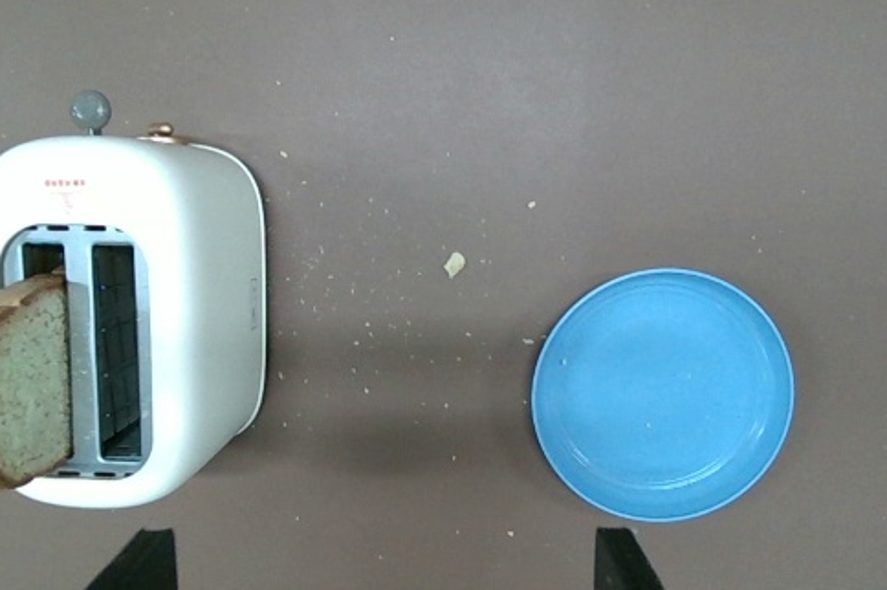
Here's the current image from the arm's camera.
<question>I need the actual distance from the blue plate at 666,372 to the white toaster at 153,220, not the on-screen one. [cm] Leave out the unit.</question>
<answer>38.8</answer>
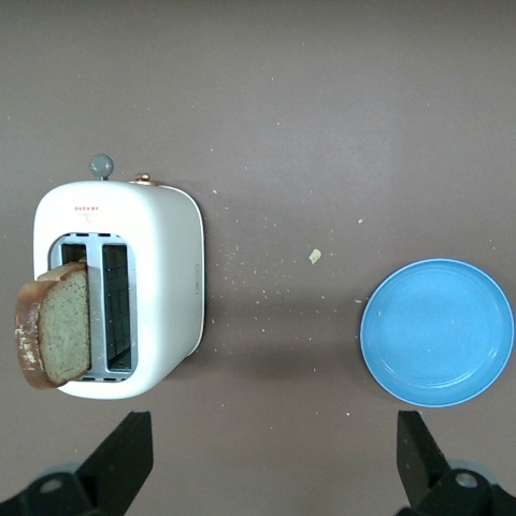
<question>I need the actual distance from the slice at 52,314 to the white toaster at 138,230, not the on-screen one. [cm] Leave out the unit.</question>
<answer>10.4</answer>
